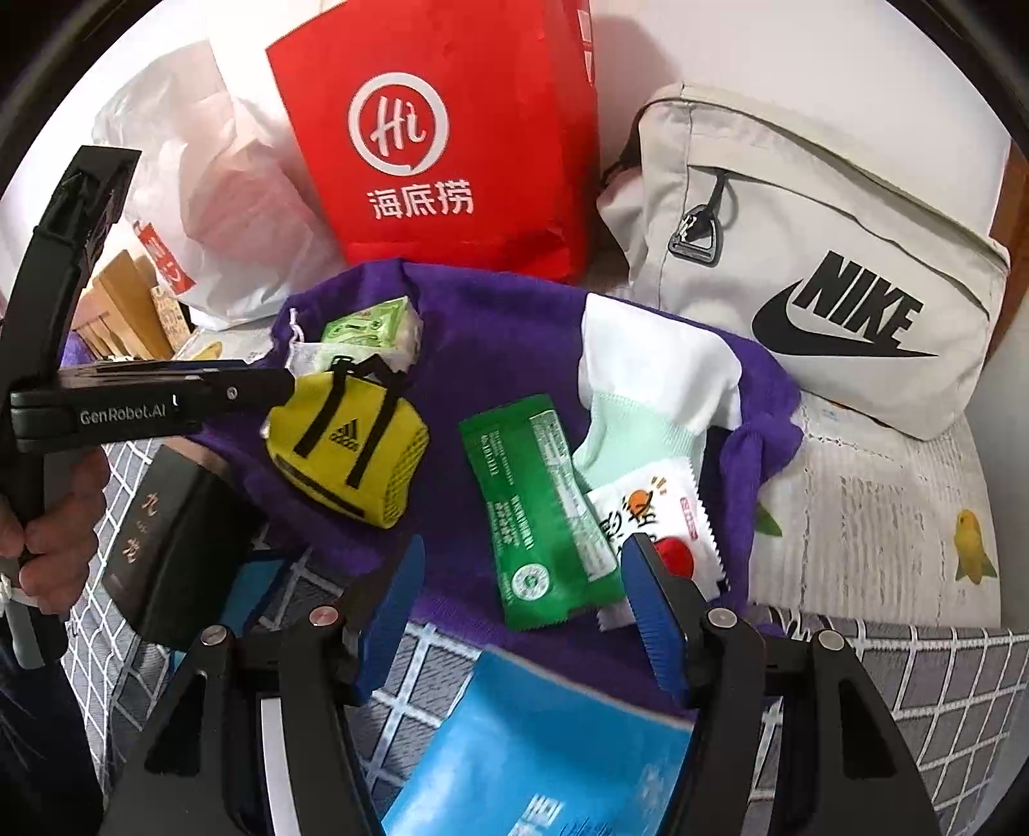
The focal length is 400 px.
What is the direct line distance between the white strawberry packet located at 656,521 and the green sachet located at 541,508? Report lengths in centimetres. 5.7 centimetres
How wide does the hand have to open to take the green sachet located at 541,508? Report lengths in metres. 0.049 metres
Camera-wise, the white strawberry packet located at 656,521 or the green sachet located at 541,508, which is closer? The white strawberry packet
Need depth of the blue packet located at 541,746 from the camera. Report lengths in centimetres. 9.2 centimetres
